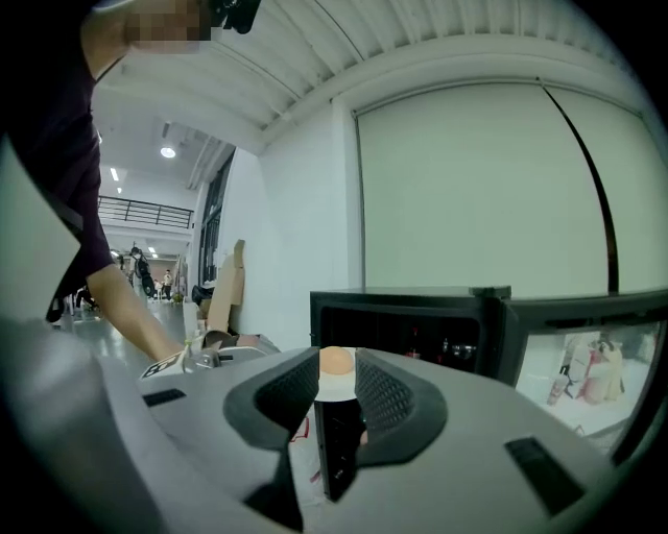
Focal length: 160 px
Find out if the surface at (291,271) is farther than 73 cm from the camera
Answer: Yes.
Find out if the surface at (264,298) is farther than 65 cm from the camera
Answer: Yes.
Find out if the surface at (314,286) is farther than 46 cm from the camera
Answer: Yes.
Find out if the surface at (195,299) is farther than 98 cm from the camera
Answer: Yes.
Find out if the surface at (317,293) is farther than 80 cm from the camera
Answer: No.
